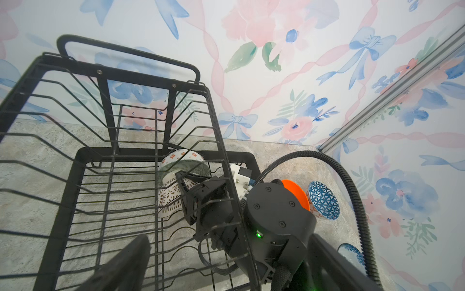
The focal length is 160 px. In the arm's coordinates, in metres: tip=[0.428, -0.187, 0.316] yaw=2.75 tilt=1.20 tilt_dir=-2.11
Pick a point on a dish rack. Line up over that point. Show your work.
Dish rack: pixel (73, 181)
Spot straight below the gripper: (170, 282)
Offset right in the image ≈ -0.204 m
Offset up in the image ≈ 0.131 m
Image right, in the arm's axes = (cos(yaw), sin(yaw)) = (cos(2.75), sin(2.75)) = (-0.924, 0.382)
Image up, in the arm's axes = (-sin(yaw), cos(yaw)) = (-0.382, -0.924)
Move = offset right × image right + offset up × image up = -0.204 × (-0.924, 0.382) + 0.131 × (-0.382, -0.924) = (0.138, -0.199) m
New position = tip + move = (0.428, -0.187) + (0.138, -0.199) = (0.566, -0.386) m
Distance to move = √(0.138² + (-0.199)²) = 0.242 m
Lined up to begin with (within 0.02 m)? 0.242 ≥ 0.02, so no
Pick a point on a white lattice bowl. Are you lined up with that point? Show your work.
White lattice bowl: pixel (168, 199)
Spot straight below the gripper: (170, 282)
Offset right in the image ≈ -0.035 m
Offset up in the image ≈ 0.101 m
Image right, in the arm's axes = (cos(yaw), sin(yaw)) = (cos(2.75), sin(2.75)) = (-0.924, 0.382)
Image up, in the arm's axes = (-sin(yaw), cos(yaw)) = (-0.382, -0.924)
Move = offset right × image right + offset up × image up = -0.035 × (-0.924, 0.382) + 0.101 × (-0.382, -0.924) = (-0.006, -0.107) m
New position = tip + move = (0.428, -0.187) + (-0.006, -0.107) = (0.422, -0.294) m
Distance to move = √((-0.006)² + (-0.107)²) = 0.107 m
Lined up (within 0.02 m)? 0.107 ≥ 0.02, so no
